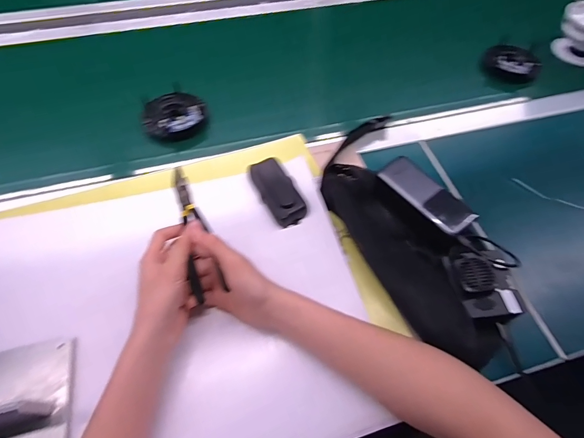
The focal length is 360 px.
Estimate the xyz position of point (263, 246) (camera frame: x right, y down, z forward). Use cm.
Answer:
(-3.8, 3.7, 47.8)

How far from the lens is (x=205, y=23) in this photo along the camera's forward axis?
2.718ft

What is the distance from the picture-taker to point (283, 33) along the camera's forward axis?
2.801 feet

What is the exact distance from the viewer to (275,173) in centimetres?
50.3

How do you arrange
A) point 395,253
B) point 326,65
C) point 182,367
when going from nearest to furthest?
point 182,367 < point 395,253 < point 326,65

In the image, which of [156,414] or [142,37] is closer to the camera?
[156,414]

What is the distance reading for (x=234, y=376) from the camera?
38.8 cm

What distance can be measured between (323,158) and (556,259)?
1.103ft

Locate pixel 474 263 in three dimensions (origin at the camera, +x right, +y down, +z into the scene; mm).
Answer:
(209, 50, 404)

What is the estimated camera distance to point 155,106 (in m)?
0.591

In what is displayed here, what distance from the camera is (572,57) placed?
0.695 m

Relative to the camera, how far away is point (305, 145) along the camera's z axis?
557mm

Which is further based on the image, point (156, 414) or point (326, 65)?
point (326, 65)

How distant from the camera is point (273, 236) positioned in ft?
1.573

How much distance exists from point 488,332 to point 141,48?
88.3 cm

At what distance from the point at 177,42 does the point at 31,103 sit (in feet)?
1.113

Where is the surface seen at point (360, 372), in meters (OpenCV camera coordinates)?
(0.069, 0.153, 0.357)

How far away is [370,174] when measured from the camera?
19.54 inches

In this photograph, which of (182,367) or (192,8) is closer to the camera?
(182,367)

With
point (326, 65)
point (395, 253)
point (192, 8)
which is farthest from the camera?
point (326, 65)

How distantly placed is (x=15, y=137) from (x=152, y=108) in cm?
37.9

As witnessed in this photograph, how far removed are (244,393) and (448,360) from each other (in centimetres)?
21.1

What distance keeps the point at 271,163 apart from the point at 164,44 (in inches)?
21.06
